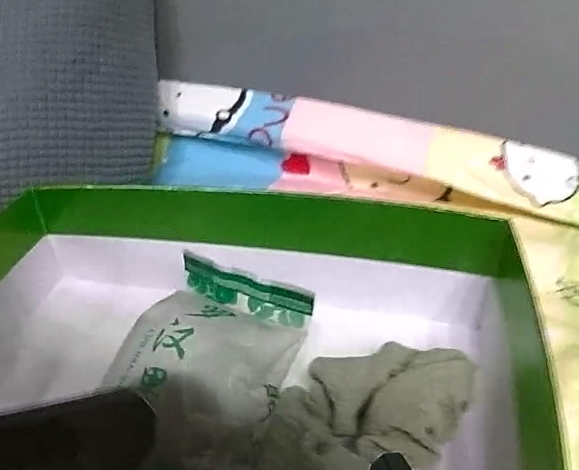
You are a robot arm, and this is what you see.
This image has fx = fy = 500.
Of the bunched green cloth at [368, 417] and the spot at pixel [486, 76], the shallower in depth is the bunched green cloth at [368, 417].
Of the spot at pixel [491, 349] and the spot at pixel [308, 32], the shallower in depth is the spot at pixel [491, 349].
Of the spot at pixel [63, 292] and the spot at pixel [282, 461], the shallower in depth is the spot at pixel [282, 461].
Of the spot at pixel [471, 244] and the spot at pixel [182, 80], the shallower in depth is the spot at pixel [471, 244].
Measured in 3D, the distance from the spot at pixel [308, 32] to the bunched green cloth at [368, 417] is 0.341 m.
